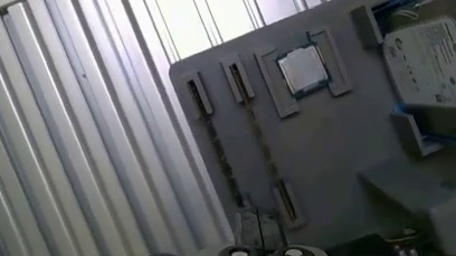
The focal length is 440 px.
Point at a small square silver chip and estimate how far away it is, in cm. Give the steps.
Location: (303, 68)
Endpoints: (295, 50), (311, 88)
Apparent size = sqrt((311 - 295)^2 + (88 - 50)^2) = 41 px
Physical size ≈ 3.4 cm
Distance from the camera = focal length * physical size / apparent size = 440 * 3.4 / 41 = 36.5 cm
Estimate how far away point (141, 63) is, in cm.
37.6
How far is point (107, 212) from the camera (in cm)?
37.7
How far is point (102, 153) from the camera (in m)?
0.38
